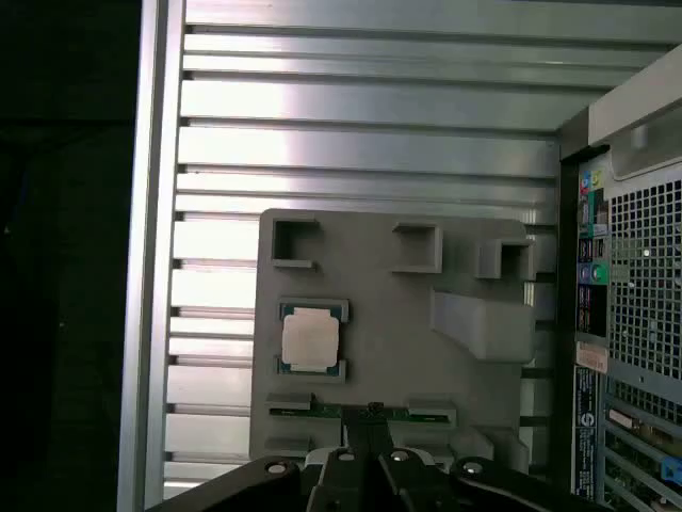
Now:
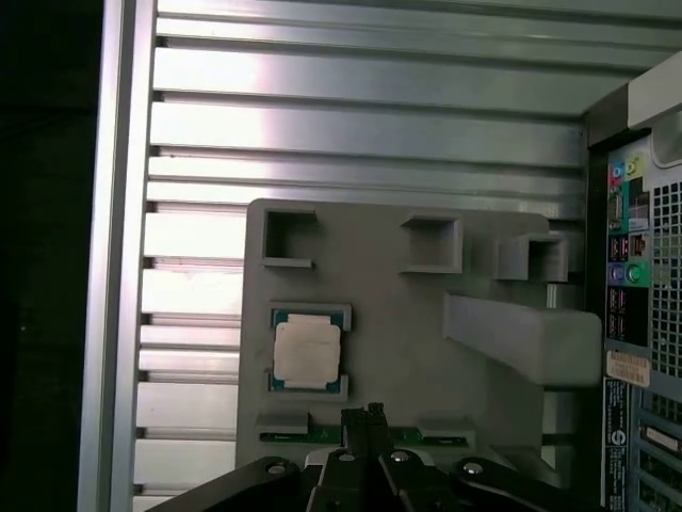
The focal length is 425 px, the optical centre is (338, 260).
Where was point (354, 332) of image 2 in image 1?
[351, 323]
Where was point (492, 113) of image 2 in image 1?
[475, 131]
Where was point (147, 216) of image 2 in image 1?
[176, 224]
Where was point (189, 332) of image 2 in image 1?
[211, 323]
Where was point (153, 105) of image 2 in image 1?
[181, 129]
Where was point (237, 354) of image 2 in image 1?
[251, 342]
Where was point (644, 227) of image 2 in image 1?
[604, 232]
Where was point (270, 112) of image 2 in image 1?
[282, 133]
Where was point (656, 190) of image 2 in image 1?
[613, 199]
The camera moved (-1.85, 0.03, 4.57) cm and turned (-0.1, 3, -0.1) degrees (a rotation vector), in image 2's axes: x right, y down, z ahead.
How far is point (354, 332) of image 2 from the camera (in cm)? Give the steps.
In image 1: (351, 323)
Lens distortion: small
Corrected for the turn = (351, 323) rotated by (0.1, -3, 0.1) degrees = (329, 322)
Shift in x = 329 - 354 = -25 px
Pixels from centre = 329 - 338 = -9 px
Depth = (focal length × move right - pixels from centre × move ahead) / shift = (425 × (-1.85) - (-9) × 4.57) / (-25) = (-786.25 - (-41.13)) / (-25) = -745.12 / (-25) = 29.8 cm
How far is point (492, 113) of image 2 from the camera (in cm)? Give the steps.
In image 1: (475, 131)
Lens distortion: small
Corrected for the turn = (475, 131) rotated by (0.1, -3, 0.1) degrees = (451, 132)
Shift in x = 451 - 492 = -41 px
Pixels from centre = 451 - 338 = 113 px
Depth = (focal length × move right - pixels from centre × move ahead) / shift = (425 × (-1.85) - 113 × 4.57) / (-41) = (-786.25 - 516.41) / (-41) = -1302.66 / (-41) = 31.8 cm
